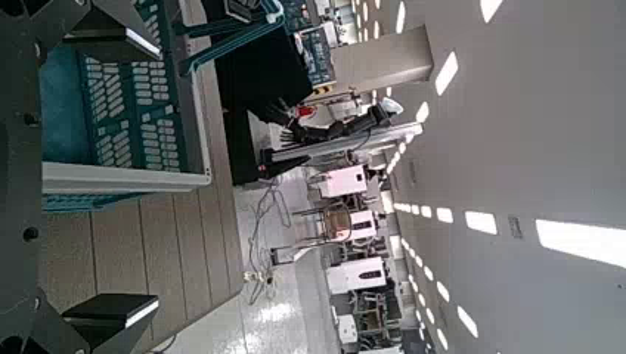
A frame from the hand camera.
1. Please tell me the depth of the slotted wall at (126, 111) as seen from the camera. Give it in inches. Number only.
15.4
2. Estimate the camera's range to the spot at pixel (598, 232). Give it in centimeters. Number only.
230.2
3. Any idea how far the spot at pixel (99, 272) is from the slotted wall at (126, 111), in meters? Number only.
0.207
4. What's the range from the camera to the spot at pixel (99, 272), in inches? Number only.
15.9
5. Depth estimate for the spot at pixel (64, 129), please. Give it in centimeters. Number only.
38.6
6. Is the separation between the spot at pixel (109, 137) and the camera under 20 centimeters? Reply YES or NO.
NO
